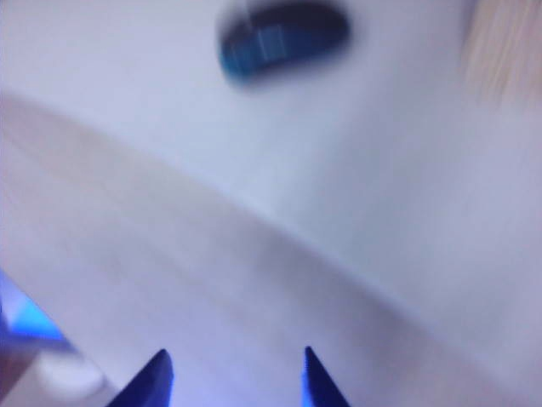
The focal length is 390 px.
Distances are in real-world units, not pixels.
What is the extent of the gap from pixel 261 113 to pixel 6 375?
1.38 metres

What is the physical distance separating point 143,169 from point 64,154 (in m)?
0.10

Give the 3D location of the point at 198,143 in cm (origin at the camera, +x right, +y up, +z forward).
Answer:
(-5.1, 4.2, 27.3)

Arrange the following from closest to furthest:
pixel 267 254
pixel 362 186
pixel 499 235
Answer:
pixel 499 235 < pixel 362 186 < pixel 267 254

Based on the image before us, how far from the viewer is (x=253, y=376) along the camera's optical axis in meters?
0.26

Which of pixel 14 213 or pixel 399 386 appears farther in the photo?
pixel 14 213

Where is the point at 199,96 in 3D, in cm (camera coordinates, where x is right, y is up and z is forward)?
(-5.3, 8.0, 29.0)

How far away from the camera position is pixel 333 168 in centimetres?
23.3

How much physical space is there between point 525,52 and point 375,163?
10.5 cm

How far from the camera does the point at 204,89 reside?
0.29m

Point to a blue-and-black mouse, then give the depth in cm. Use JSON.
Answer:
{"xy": [284, 37], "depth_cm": 25.3}

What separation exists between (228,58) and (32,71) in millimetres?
222

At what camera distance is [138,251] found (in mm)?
325

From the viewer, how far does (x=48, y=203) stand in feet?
1.24

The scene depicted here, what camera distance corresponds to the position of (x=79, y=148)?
0.40 m

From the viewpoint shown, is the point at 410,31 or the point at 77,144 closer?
the point at 410,31

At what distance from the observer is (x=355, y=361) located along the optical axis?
0.24 meters

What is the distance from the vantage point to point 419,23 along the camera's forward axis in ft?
0.82
